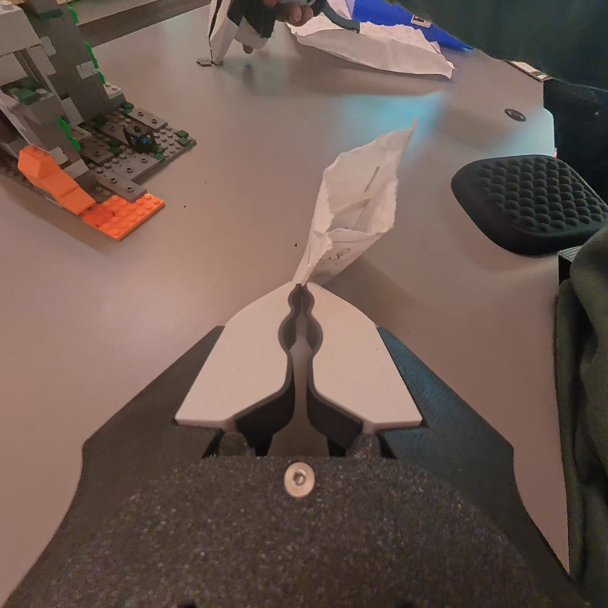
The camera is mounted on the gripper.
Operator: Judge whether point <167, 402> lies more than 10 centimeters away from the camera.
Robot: no
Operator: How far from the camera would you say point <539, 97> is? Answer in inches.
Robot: ~17.7 inches
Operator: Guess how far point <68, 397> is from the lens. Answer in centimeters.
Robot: ~14.0 centimeters
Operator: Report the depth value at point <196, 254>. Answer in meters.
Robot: ~0.195 meters
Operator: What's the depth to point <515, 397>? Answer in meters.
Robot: ~0.184 meters
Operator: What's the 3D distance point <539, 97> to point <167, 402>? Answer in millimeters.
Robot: ~710 millimeters
